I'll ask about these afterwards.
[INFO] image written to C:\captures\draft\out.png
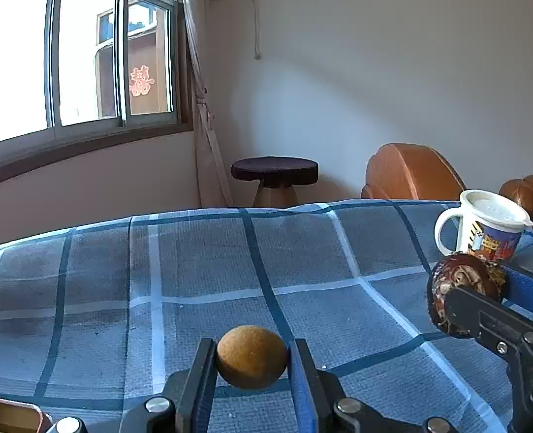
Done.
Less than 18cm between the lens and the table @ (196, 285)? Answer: No.
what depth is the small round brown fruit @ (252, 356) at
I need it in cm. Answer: 9.8
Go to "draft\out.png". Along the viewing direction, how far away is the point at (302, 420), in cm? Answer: 7.4
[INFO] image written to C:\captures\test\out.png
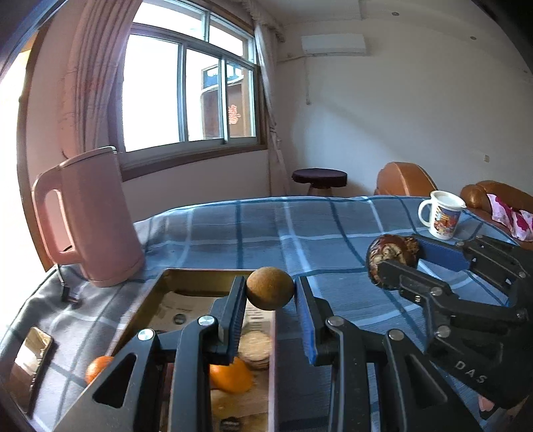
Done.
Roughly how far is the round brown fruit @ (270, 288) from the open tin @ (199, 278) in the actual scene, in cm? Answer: 17.1
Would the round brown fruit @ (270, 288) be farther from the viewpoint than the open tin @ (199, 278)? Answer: No.
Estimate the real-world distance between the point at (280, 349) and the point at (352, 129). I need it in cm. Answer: 258.0
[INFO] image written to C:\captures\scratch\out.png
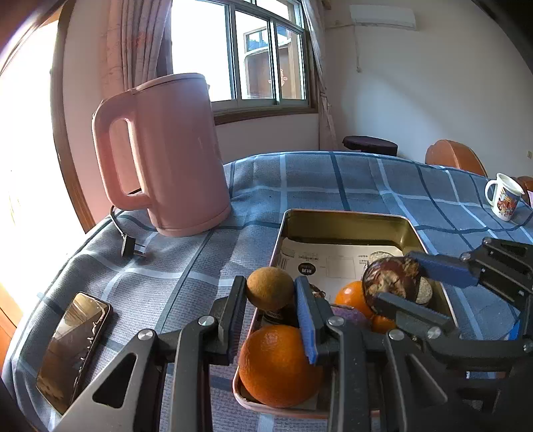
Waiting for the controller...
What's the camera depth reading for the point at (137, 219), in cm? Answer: 30.1
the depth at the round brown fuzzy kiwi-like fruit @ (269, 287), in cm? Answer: 10.5
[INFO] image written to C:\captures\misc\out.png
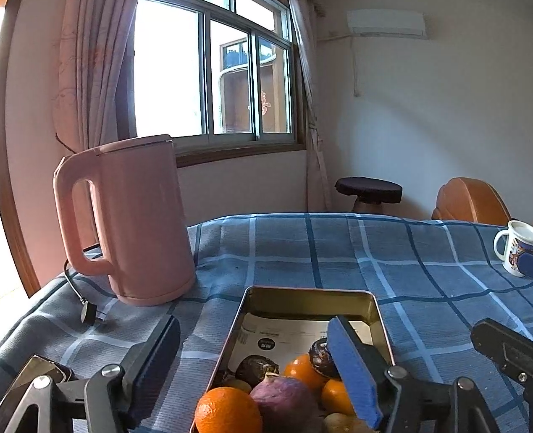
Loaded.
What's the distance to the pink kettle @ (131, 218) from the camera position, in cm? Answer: 29.5
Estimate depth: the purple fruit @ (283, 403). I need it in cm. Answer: 13.9
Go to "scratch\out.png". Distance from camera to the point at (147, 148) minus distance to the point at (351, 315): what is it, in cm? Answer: 10.3
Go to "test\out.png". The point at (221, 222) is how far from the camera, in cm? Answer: 41.0
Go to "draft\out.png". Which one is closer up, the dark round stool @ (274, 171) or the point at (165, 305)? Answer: point at (165, 305)
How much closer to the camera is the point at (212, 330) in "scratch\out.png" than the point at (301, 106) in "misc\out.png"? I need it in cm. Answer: 228.6
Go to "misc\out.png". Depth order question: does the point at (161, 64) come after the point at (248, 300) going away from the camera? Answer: Yes.
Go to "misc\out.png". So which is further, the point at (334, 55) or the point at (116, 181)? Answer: point at (334, 55)
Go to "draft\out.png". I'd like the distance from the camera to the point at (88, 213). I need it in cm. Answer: 130.9
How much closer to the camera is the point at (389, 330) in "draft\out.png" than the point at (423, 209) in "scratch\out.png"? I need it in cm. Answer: 6.4
